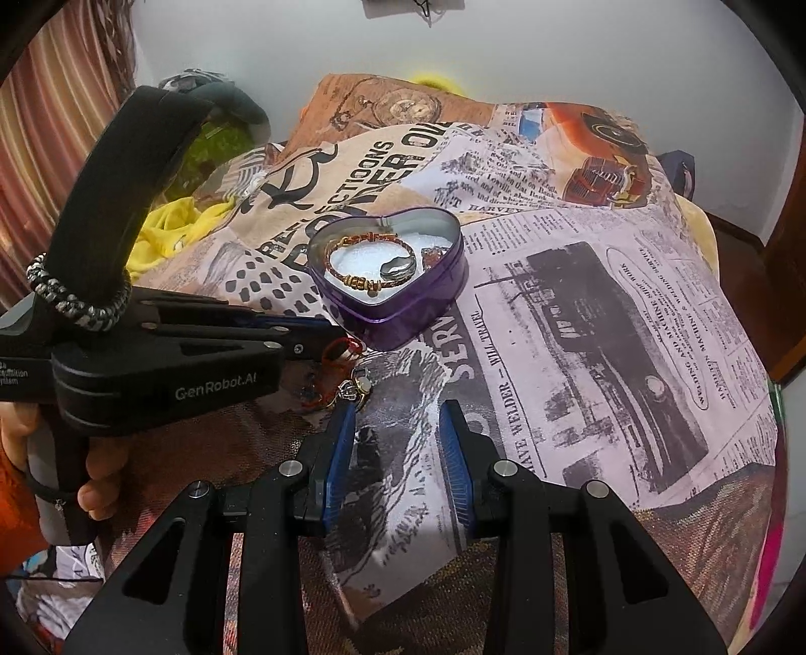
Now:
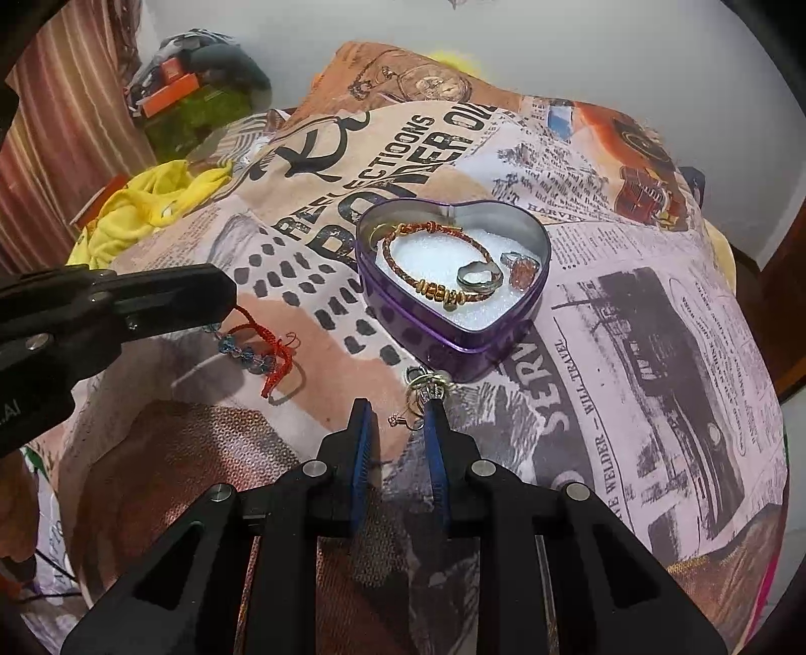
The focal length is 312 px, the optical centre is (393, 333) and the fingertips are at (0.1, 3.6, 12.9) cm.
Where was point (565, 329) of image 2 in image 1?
[484, 302]
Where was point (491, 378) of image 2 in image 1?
[412, 345]
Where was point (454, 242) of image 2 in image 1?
[387, 246]
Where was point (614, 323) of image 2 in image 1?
[536, 293]
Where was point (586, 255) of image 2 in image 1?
[517, 240]
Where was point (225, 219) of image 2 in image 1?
[219, 246]
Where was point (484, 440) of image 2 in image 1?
[399, 387]
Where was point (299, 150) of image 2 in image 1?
[279, 185]
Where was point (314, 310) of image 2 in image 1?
[282, 310]
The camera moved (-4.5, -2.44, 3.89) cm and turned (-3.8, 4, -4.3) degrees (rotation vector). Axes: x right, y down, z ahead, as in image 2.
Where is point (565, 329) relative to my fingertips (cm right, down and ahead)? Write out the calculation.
Same point in image 1: (484, 302)
Lens distortion: too large to triangulate
Depth ≈ 14.1 cm
Right of the camera ≈ 8.8 cm
Down from the camera ≈ -0.2 cm
From the fingertips = (right, down, depth) − fingertips = (8.8, -0.2, 14.1) − (0.1, 3.6, 12.9) = (8.7, -3.8, 1.2) cm
Between the fingers? no
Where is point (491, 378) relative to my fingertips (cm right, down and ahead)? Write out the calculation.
Same point in image 1: (412, 345)
Lens distortion: small
Without the rotation = (412, 345) rotated by (3.8, -4, 4.3) degrees = (390, 325)
Parallax in x = 390 − 491 = -101 px
Pixels from centre = 390 − 393 = -3 px
Depth = (focal length × move right − pixels from centre × move ahead) ÷ parallax = (312 × (-4.5) − (-3) × 3.89) ÷ (-101) = (-1404 − (-11.67)) ÷ (-101) = -1392.33 ÷ (-101) = 13.8 cm
Right of the camera ≈ 4.6 cm
Down from the camera ≈ 2.1 cm
From the fingertips = (right, down, depth) − fingertips = (4.6, 2.1, 13.8) − (0.1, 3.6, 12.9) = (4.5, -1.5, 0.9) cm
Between the fingers? maybe
